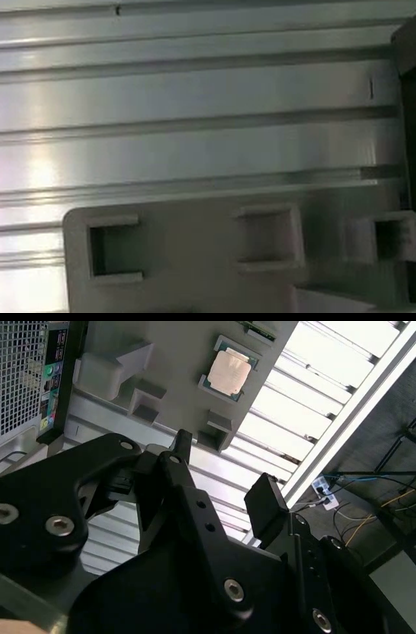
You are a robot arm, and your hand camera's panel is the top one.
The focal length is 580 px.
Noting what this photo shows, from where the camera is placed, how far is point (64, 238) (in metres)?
0.349

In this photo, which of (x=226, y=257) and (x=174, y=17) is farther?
(x=174, y=17)

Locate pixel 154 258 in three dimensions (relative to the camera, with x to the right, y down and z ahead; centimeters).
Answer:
(-3.4, 6.4, 35.4)

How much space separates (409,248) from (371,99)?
10.5 centimetres

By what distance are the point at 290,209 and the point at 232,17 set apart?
13.7cm

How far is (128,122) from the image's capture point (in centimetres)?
37.1

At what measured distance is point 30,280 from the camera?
348mm

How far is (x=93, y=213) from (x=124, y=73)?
0.094 meters

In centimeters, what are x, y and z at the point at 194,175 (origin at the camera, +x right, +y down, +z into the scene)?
(-0.9, 1.3, 37.2)

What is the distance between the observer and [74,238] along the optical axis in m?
0.349

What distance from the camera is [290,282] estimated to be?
14.34 inches

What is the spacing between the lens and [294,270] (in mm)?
366

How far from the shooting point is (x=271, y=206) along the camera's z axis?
33.2 cm

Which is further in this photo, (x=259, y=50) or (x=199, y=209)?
(x=259, y=50)

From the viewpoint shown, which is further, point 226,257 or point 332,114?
point 332,114

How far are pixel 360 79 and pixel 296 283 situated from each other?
141mm

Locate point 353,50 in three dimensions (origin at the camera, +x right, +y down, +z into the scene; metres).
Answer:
(0.095, -0.069, 0.400)

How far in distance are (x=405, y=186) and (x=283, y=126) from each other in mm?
88

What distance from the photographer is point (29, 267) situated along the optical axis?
0.349 m

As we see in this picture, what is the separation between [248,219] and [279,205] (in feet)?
0.124

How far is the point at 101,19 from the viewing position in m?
0.379
